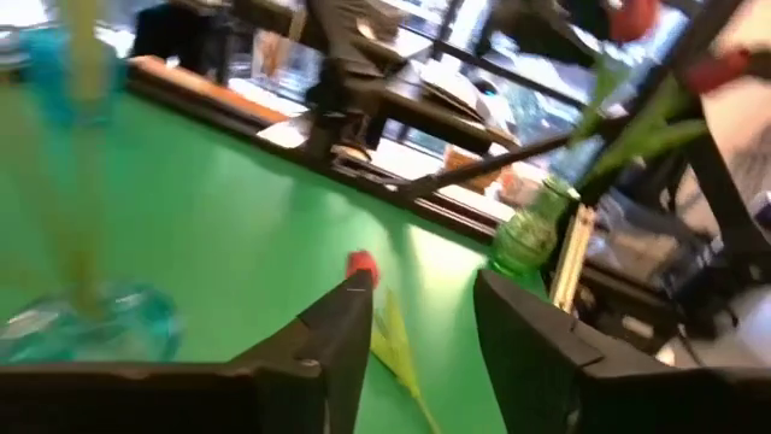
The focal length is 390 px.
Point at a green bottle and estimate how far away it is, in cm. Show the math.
Location: (525, 236)
Opposite edges: (517, 211), (552, 247)
Apparent span = √((552 − 517)² + (247 − 211)²) = 50 px
True span ≈ 6.5 cm
Depth = focal length × true span / apparent span = 390 × 6.5 / 50 = 50.7 cm
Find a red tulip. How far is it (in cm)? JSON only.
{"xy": [633, 18], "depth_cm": 34.5}
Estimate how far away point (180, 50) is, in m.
2.083
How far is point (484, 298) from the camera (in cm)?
9.6
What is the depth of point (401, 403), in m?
0.304
